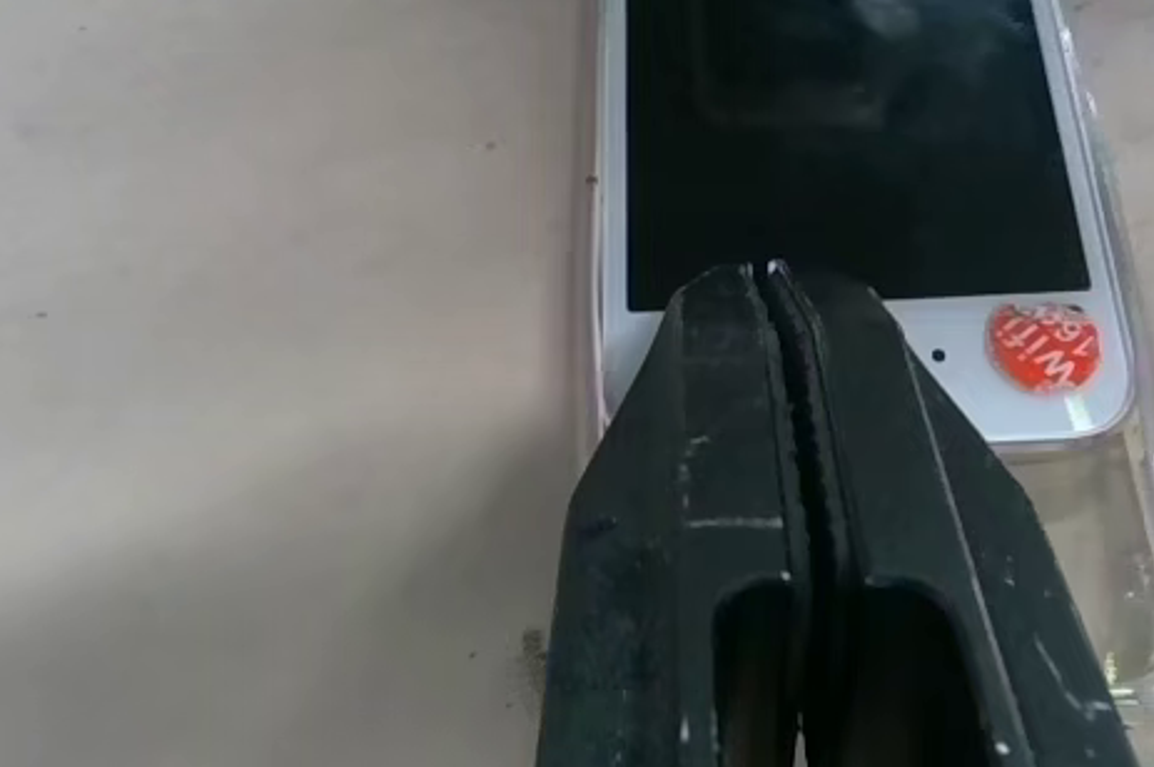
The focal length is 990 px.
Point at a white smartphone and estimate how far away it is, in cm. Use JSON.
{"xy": [841, 90], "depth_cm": 11.4}
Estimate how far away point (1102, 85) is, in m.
0.12
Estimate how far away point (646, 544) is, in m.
0.06
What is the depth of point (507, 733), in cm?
9.0
